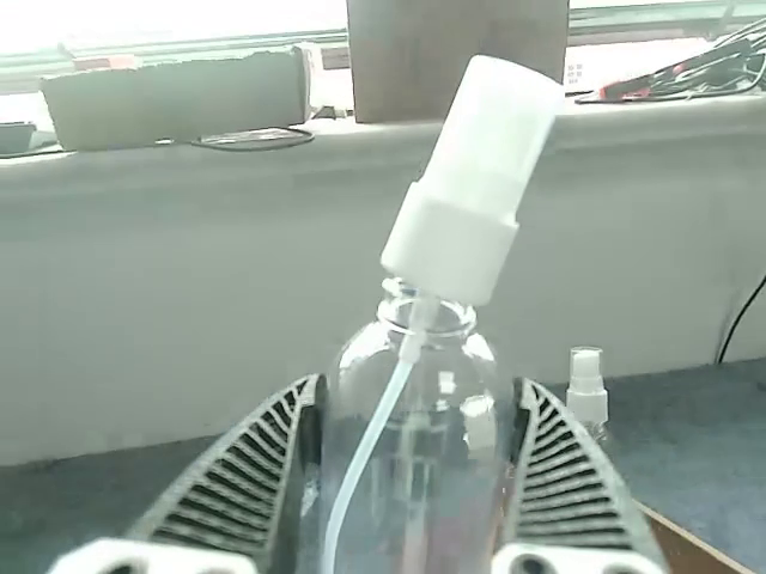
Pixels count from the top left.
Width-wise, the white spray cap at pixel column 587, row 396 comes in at two centimetres.
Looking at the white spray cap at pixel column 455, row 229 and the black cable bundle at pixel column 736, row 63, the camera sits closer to the white spray cap.
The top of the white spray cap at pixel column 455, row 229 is thirty centimetres above the tabletop.
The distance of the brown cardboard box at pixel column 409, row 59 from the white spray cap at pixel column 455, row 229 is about thirty-eight centimetres.
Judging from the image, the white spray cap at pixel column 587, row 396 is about four centimetres long.
